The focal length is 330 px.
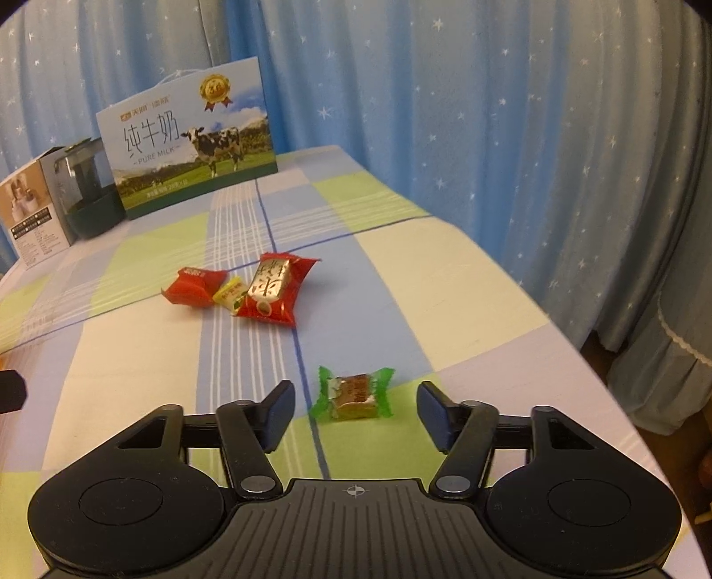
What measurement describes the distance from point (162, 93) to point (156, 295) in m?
0.335

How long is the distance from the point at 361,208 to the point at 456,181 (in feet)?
1.470

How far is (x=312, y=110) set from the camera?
0.611 m

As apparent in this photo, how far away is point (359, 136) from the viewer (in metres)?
0.651

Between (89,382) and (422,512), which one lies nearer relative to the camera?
(422,512)

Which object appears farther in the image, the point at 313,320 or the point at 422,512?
the point at 313,320

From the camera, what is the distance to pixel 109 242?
406 mm

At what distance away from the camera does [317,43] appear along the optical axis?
0.515m

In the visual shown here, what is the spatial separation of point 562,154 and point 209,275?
33.93 inches

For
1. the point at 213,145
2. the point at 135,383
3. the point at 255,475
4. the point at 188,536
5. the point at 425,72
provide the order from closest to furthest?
the point at 188,536
the point at 255,475
the point at 135,383
the point at 213,145
the point at 425,72

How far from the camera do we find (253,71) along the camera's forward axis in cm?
39.2

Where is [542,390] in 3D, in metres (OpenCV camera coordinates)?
(0.111, 0.049, 0.171)

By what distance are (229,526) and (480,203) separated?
2.669ft

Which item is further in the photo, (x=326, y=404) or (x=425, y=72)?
(x=425, y=72)

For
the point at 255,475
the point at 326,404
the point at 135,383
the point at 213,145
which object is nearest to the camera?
the point at 255,475

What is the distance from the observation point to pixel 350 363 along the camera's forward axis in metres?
0.205

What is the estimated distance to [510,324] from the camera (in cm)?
21.3

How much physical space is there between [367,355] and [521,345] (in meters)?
0.101

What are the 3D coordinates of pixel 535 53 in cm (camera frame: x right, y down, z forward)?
(41.7, -58.7, 51.2)

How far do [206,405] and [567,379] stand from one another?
8.84 inches

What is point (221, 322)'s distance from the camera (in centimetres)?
24.5

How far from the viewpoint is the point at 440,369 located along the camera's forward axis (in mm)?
194

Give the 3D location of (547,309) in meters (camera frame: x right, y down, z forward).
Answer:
(0.637, 0.002, 0.974)
